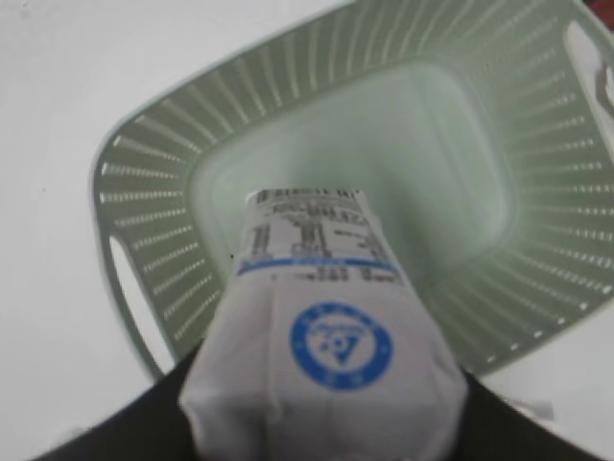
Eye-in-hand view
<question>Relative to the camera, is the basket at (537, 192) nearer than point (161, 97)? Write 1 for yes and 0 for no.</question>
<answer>0</answer>
